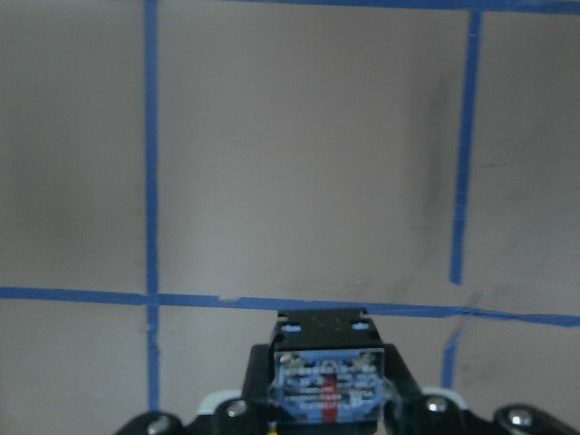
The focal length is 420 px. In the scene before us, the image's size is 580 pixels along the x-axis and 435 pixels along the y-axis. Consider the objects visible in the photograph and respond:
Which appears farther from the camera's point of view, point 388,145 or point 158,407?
point 158,407

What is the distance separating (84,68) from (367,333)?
11.79 inches

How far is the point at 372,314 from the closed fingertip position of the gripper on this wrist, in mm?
188

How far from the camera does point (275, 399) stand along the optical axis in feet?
0.411

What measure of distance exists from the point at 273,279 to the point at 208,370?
9.4 centimetres

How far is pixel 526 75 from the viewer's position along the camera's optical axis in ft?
1.028

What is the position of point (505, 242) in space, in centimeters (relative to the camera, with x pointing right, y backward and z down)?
(16.8, -33.0, 1.8)

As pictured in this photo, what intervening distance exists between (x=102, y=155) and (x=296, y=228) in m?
0.161

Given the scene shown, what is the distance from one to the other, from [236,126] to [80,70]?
0.413ft

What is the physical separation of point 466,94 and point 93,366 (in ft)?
1.205

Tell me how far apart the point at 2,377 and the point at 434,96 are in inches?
16.48

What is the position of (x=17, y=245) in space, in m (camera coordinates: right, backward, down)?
(-0.219, -0.336, 0.021)

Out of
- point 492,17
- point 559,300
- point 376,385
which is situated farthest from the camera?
point 559,300

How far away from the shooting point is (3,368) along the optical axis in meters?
0.350

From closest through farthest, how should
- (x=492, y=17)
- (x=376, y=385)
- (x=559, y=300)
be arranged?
(x=376, y=385), (x=492, y=17), (x=559, y=300)

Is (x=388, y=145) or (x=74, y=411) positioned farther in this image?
(x=74, y=411)

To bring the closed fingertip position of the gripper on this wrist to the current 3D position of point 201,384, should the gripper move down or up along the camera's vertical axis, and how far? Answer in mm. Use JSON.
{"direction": "down", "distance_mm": 80}

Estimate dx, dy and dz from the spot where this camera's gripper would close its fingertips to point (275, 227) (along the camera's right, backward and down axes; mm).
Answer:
(-25, -171, -51)

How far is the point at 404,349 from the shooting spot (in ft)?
1.123

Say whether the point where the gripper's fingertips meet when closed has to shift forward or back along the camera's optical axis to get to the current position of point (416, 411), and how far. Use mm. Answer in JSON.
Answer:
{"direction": "back", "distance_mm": 51}

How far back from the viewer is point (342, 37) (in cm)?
31.2

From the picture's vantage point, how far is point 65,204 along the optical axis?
0.332 meters

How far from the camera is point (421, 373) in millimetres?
345

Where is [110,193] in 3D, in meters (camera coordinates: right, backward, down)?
(-0.142, -0.330, -0.020)

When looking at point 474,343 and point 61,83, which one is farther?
point 474,343

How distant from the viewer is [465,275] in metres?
0.334

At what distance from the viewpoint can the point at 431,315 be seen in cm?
33.8
